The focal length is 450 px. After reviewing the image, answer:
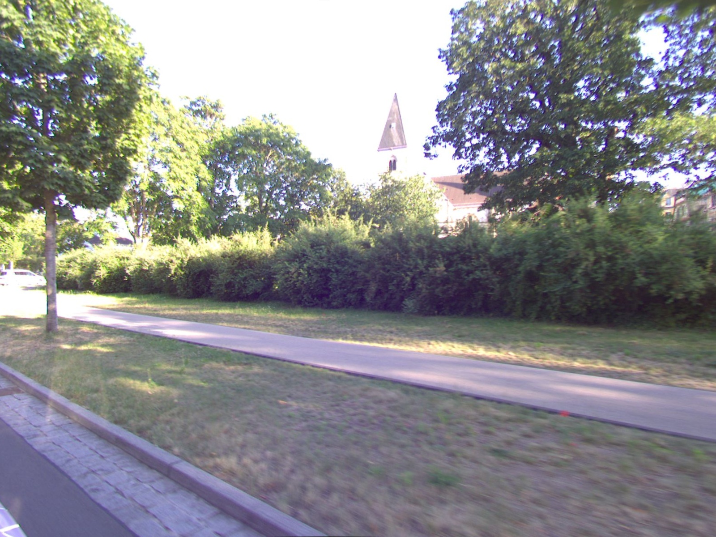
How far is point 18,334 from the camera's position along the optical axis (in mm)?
9884

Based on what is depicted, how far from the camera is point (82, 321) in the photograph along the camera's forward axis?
1181 centimetres

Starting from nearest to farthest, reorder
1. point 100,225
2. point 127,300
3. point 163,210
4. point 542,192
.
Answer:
1. point 127,300
2. point 542,192
3. point 100,225
4. point 163,210

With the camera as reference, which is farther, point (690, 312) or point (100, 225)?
point (100, 225)

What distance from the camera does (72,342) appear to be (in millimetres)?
8172

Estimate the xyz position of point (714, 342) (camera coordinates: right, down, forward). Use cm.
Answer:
(510, 103, 678)

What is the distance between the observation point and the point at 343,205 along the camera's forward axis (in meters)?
63.4

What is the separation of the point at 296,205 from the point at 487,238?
4928cm

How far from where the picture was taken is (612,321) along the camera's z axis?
8560 millimetres

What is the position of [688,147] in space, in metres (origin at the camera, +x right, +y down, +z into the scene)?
(18.30, -6.51, 26.15)

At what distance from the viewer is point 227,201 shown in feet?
181

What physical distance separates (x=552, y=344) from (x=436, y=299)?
3.31 m

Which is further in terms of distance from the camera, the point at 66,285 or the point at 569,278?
the point at 66,285

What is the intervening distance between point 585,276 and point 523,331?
4.53 feet

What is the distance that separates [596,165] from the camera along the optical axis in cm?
3036

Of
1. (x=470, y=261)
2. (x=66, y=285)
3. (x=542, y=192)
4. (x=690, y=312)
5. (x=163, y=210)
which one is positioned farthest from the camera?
(x=163, y=210)

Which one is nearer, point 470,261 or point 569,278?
point 569,278

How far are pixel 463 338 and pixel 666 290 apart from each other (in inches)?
126

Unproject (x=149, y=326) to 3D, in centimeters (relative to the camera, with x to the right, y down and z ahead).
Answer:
(-505, 138, 1050)

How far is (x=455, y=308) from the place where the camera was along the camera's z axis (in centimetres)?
1061

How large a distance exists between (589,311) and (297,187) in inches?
2425

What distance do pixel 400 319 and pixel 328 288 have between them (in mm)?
3622

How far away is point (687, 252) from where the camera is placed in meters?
7.39
